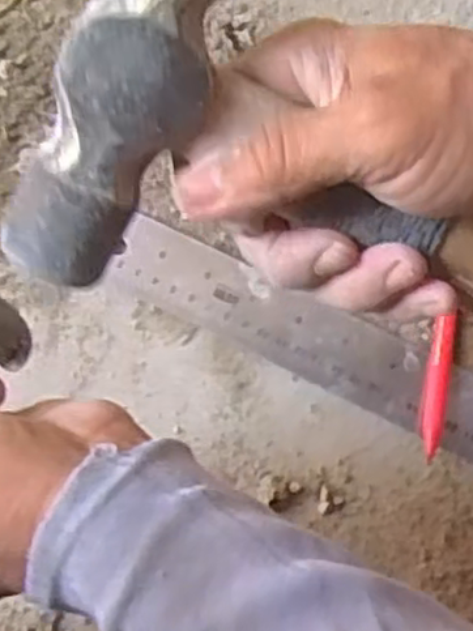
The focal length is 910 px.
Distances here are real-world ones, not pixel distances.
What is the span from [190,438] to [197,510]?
19.4 cm

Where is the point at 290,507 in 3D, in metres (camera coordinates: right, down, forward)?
(0.026, 0.090, 0.429)

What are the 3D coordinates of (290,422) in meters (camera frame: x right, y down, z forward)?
(0.026, 0.052, 0.444)

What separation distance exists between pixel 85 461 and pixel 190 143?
93 mm

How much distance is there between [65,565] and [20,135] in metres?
0.30

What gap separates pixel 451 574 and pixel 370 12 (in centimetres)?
30.8

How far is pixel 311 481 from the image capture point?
0.43 m

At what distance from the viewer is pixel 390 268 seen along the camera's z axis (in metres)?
0.27

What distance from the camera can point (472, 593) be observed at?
41.8cm

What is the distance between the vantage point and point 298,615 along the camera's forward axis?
237mm

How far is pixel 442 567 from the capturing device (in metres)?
0.42

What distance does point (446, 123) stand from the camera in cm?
23.4

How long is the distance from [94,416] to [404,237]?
108 mm

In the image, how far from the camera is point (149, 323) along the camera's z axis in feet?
1.49

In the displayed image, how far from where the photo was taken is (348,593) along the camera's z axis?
0.24m

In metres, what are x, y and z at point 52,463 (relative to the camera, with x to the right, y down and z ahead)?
(-0.050, 0.040, 0.247)

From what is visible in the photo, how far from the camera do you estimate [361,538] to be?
0.42m

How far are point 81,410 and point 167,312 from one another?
0.599ft
